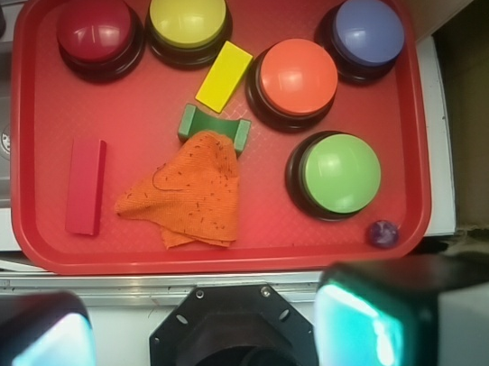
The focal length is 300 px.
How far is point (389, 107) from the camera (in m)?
0.299
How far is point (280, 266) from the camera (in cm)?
27.9
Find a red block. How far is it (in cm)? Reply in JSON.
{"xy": [85, 185], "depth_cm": 27.6}
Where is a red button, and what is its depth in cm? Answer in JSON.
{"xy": [96, 28], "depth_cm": 26.0}
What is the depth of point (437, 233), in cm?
30.5
